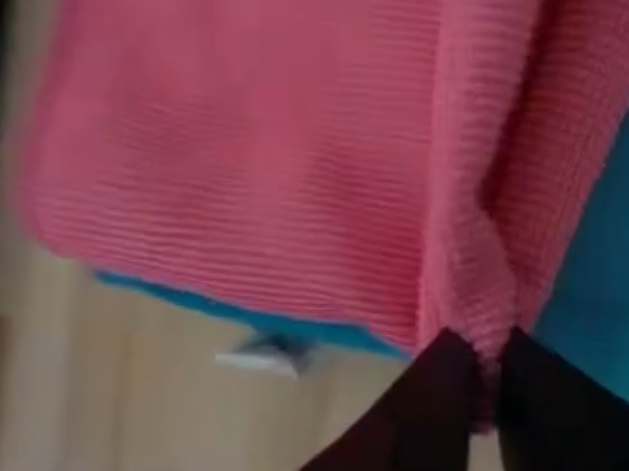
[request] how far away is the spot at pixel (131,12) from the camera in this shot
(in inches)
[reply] 5.5
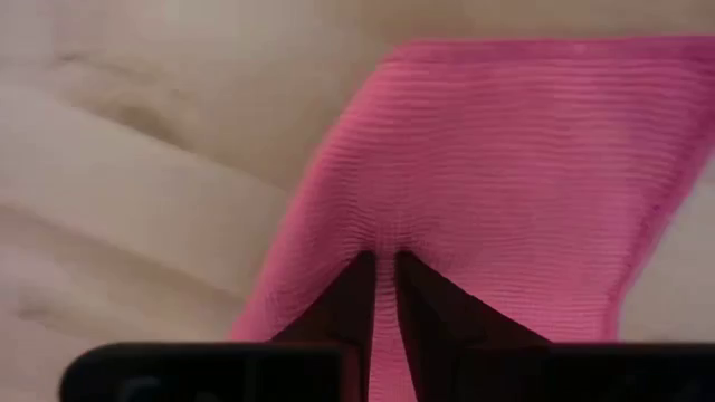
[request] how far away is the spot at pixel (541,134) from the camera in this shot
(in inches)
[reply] 3.7
